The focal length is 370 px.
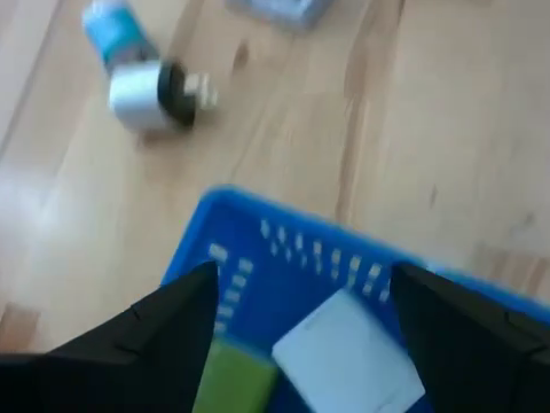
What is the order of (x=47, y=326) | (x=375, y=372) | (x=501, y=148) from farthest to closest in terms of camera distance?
(x=47, y=326), (x=501, y=148), (x=375, y=372)

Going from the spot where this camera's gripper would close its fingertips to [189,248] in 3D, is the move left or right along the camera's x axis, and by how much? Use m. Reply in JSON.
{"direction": "left", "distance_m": 0.038}

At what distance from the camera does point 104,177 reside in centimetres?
20.3

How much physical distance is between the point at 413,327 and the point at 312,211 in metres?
0.089

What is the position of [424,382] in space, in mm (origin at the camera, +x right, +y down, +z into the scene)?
(36, 42, 88)

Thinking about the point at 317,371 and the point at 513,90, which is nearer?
the point at 317,371

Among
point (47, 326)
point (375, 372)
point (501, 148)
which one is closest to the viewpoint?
point (375, 372)

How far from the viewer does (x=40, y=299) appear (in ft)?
0.626

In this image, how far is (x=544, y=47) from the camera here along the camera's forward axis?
175mm

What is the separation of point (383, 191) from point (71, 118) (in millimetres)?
183

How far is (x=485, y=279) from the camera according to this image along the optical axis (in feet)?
0.504

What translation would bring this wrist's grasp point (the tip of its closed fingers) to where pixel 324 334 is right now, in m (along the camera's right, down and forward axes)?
(0.007, 0.024, 0.017)

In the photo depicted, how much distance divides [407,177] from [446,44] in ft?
0.242

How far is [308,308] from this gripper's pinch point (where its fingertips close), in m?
0.057

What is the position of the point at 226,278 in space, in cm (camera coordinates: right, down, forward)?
(-2.0, 2.9, 15.1)

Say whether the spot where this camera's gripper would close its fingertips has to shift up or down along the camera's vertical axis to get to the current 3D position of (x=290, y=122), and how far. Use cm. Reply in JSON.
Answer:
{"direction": "up", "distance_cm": 6.3}

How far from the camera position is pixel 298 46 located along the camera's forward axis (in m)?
0.202

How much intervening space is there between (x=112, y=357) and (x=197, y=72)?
185mm

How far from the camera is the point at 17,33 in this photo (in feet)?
0.814

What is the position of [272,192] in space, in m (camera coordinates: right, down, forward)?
(-0.001, -0.007, 0.182)

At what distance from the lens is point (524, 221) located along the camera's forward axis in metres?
0.156

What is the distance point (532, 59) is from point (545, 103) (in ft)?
0.079

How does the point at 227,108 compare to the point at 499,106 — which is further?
the point at 227,108

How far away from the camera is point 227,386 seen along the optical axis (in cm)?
13.1

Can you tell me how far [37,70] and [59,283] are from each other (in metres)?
0.140

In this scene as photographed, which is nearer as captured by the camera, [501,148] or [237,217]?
[237,217]

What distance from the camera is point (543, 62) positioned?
0.173m
